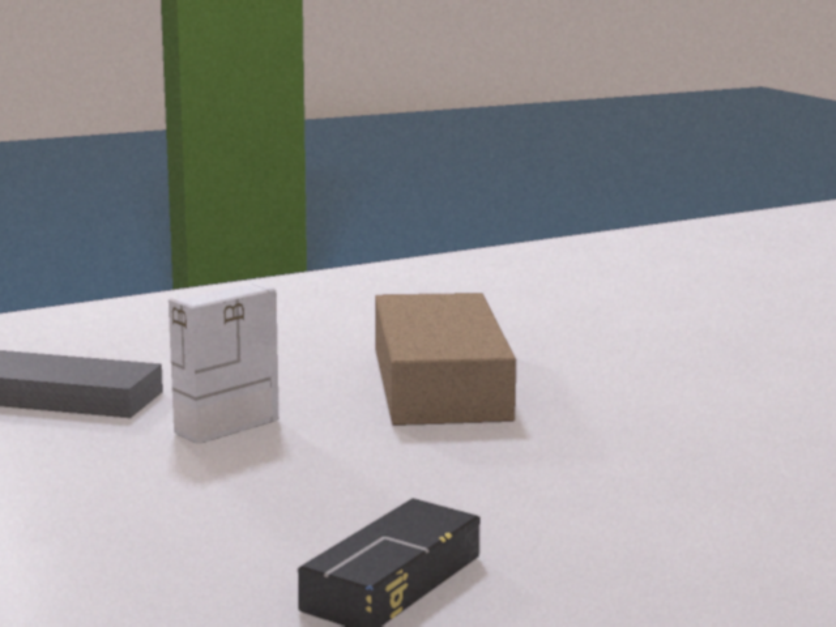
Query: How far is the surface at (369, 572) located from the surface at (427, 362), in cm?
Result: roughly 16.6 cm
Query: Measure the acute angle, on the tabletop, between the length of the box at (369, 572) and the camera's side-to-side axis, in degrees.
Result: roughly 56 deg
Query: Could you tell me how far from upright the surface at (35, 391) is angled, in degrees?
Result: roughly 0 deg
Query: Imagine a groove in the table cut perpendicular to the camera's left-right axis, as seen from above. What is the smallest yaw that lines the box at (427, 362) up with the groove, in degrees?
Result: roughly 6 deg
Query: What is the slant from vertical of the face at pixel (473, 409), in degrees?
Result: roughly 0 deg
